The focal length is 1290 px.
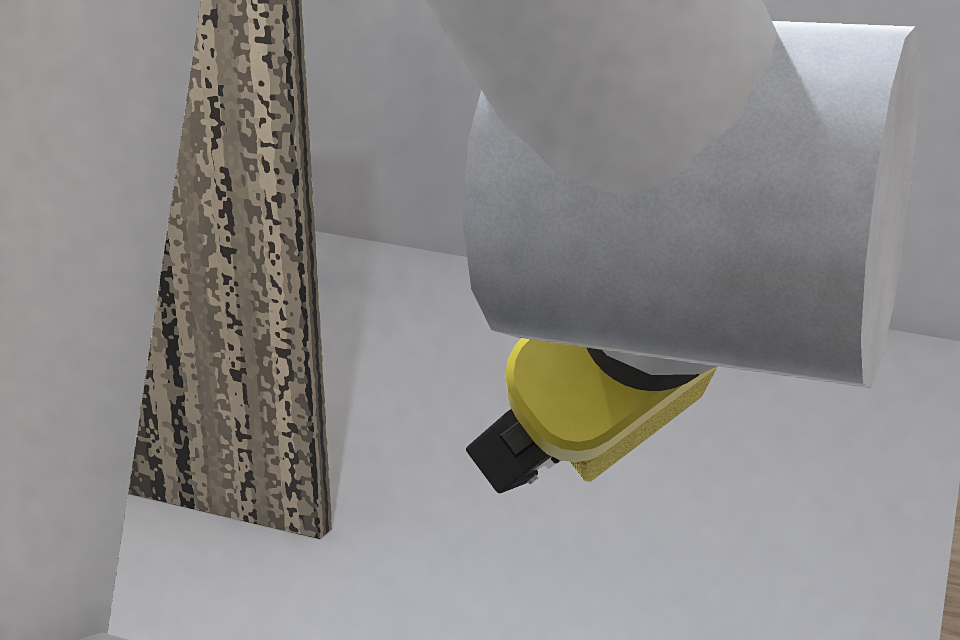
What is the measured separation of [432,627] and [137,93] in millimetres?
2062

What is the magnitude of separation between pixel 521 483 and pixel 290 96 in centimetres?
174.8

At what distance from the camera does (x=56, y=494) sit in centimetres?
18.1

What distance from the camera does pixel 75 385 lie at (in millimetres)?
181

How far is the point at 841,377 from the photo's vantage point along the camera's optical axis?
11.30 inches

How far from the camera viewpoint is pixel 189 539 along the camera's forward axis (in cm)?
246.0

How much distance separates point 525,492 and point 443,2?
239.6 cm

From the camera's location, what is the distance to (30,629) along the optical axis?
0.590 ft

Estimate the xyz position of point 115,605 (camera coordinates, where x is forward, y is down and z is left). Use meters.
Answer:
(2.247, 0.497, 0.635)

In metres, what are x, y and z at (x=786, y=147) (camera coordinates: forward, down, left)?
(0.267, -0.036, -0.063)

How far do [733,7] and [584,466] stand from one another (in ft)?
0.979

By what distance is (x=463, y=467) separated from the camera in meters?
2.733

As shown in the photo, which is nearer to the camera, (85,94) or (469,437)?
(85,94)

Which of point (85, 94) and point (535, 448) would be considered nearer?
point (85, 94)

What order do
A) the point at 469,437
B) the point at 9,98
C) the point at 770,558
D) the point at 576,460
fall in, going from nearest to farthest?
the point at 9,98 < the point at 576,460 < the point at 770,558 < the point at 469,437

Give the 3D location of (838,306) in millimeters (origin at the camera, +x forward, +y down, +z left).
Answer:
(269, -3, -75)

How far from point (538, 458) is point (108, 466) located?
0.300 meters

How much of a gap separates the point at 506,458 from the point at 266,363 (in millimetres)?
1927

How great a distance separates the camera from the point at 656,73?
0.860 ft

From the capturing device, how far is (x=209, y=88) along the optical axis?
87.73 inches

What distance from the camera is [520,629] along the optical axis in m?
2.163

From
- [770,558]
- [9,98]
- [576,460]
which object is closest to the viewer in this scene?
[9,98]

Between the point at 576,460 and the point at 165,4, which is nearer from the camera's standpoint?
the point at 165,4
